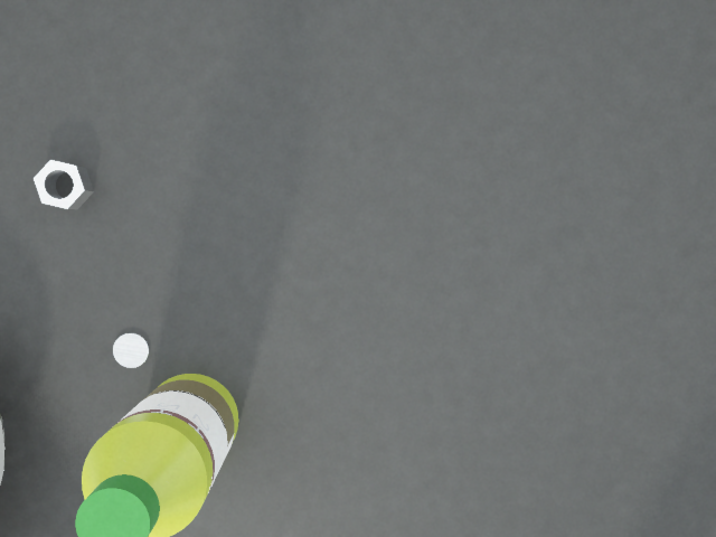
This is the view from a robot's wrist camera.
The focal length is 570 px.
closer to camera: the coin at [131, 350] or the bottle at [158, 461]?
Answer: The bottle.
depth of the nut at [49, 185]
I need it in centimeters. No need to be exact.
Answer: Approximately 34 centimeters.
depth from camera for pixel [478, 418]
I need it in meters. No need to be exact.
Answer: Approximately 0.37 meters.
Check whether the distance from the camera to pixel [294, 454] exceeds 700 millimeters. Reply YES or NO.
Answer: NO.
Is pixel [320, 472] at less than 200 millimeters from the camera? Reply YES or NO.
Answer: NO.
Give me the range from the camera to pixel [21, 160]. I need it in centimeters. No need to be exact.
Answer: Approximately 35 centimeters.
